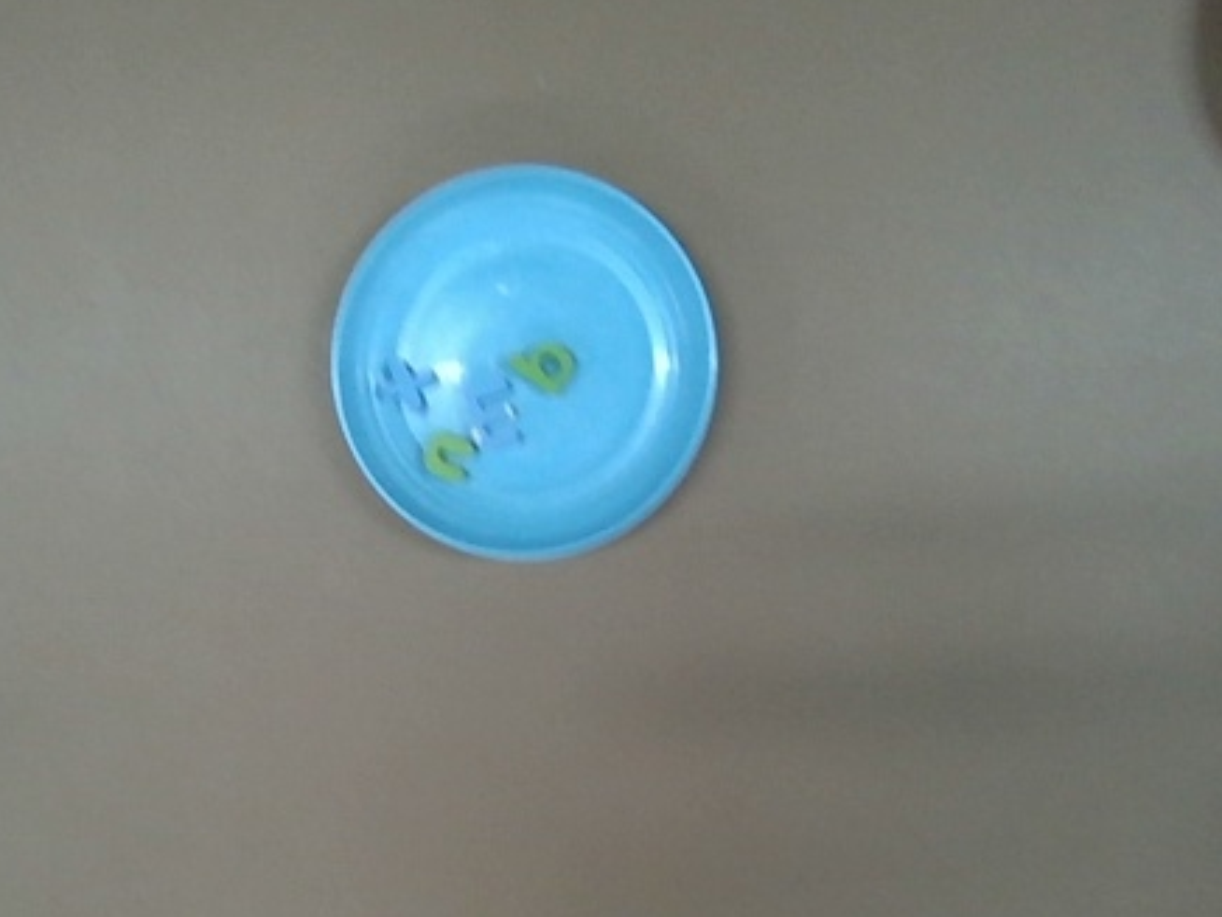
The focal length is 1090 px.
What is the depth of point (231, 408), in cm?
59.9
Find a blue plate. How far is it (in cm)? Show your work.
Pixel: (632, 469)
Endpoints: (525, 166), (525, 559)
Apparent span = 559 - 166 = 393 px
Real span ≈ 20.1 cm
Distance from the camera = focal length × real span / apparent span = 1090 × 20.1 / 393 = 55.7 cm
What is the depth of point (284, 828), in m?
0.64
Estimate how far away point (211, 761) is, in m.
0.64
